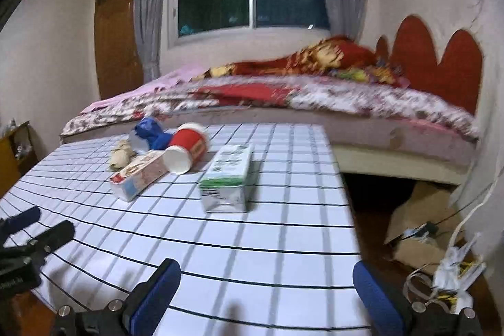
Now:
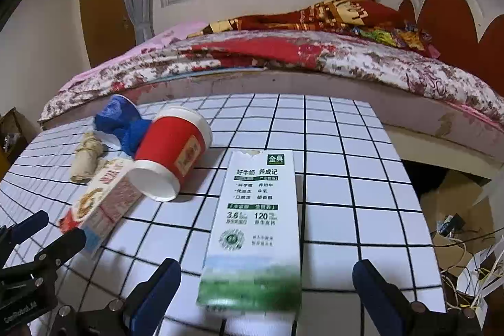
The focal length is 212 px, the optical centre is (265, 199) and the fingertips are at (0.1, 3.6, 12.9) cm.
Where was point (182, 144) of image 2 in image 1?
[194, 142]
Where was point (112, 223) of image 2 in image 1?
[146, 184]
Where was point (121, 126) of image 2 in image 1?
[152, 135]
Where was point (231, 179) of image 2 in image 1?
[219, 155]
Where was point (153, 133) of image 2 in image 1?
[178, 135]
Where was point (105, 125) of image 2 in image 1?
[142, 133]
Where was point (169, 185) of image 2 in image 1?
[187, 160]
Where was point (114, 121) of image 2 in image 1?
[147, 131]
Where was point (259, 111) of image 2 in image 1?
[242, 133]
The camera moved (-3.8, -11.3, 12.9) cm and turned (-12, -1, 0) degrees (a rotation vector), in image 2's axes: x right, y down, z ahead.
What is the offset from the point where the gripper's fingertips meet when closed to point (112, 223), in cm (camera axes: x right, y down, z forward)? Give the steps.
In image 1: (146, 184)
Lens distortion: too large to triangulate
Estimated depth ≈ 16.7 cm
Right of the camera ≈ -15.1 cm
Down from the camera ≈ 2.3 cm
From the fingertips = (right, down, depth) − fingertips = (-15.1, 2.3, 16.7) − (0.1, 3.6, 12.9) = (-15.2, -1.3, 3.8) cm
Would closing now pinch that exact spot? no
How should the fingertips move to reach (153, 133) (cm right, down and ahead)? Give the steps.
In image 1: (178, 135)
Lens distortion: significant, but it mostly cancels in the depth
Corrected for the turn = (178, 135) rotated by (12, 1, 0) degrees = (175, 83)
Shift in y = 83 − 133 = -50 px
Pixels from centre = 83 − 199 = -116 px
Depth = (focal length × move down − pixels from centre × move ahead) / shift = (212 × (-11.3) − (-116) × 12.9) / (-50) = (-2395.6 − (-1496.4)) / (-50) = -899.2 / (-50) = 18.0 cm
Right of the camera ≈ -11.0 cm
Down from the camera ≈ -6.5 cm
From the fingertips = (right, down, depth) − fingertips = (-11.0, -6.5, 18.0) − (0.1, 3.6, 12.9) = (-11.1, -10.1, 5.1) cm
Would closing now pinch that exact spot? no
